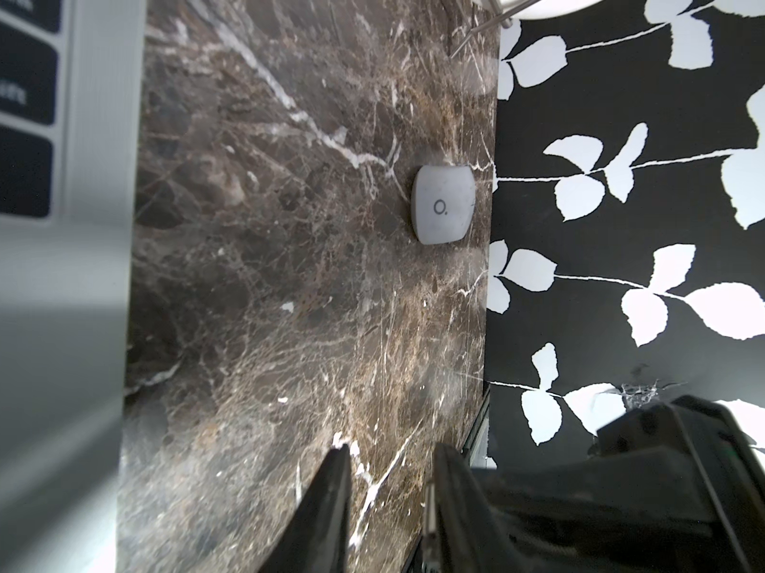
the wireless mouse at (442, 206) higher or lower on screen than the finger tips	Higher.
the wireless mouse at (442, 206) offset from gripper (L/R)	Right 4 cm.
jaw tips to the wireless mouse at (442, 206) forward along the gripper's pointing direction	19 cm.
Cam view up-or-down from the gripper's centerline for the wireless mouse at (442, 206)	Up.
